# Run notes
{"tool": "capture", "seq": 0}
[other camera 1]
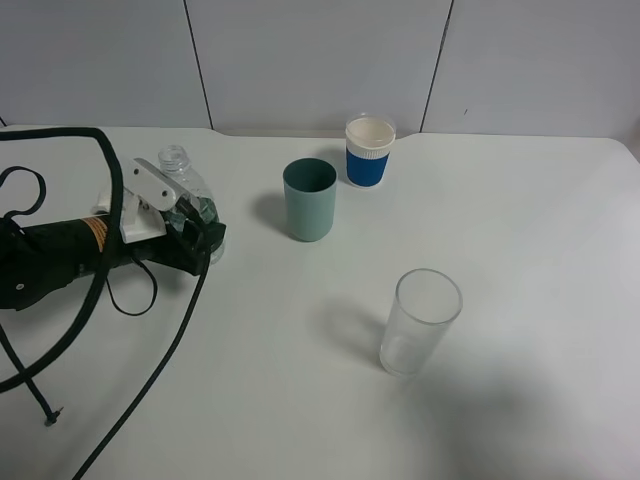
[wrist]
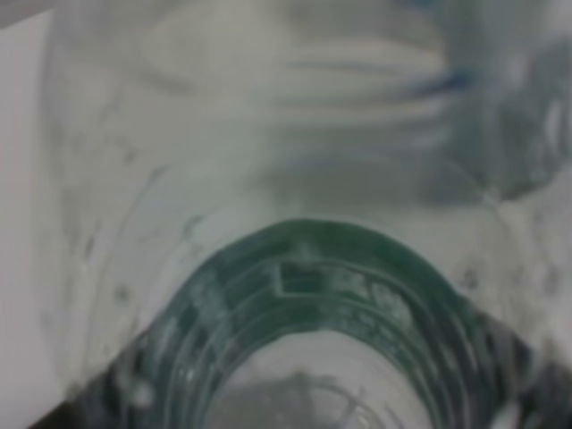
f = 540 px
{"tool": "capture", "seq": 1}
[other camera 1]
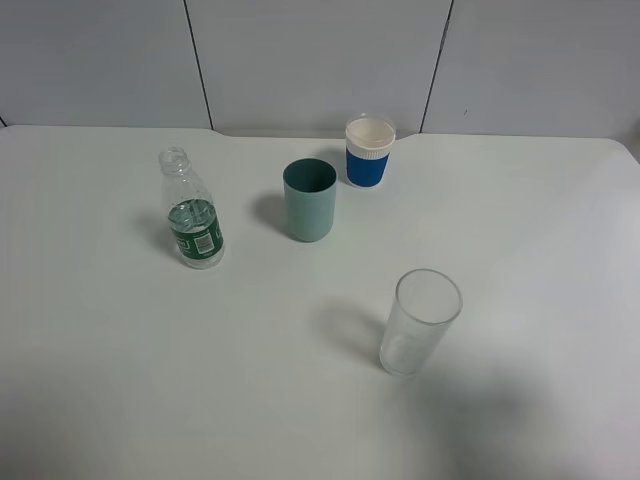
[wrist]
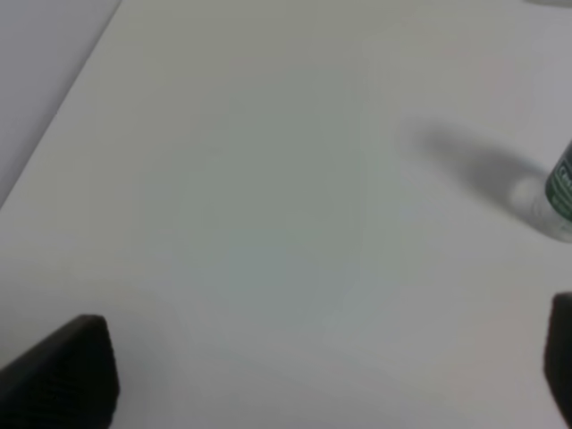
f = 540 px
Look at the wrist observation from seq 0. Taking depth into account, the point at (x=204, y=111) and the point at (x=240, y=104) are 1.9 cm apart.
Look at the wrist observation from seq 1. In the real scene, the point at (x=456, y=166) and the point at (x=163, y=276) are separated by 26.6 cm, point to point.
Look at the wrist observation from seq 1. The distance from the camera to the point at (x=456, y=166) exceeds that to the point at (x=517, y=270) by 6.3 cm.
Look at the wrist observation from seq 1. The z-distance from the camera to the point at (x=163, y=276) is 40.4 cm.
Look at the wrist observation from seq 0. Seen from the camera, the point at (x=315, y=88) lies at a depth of 29.2 cm.
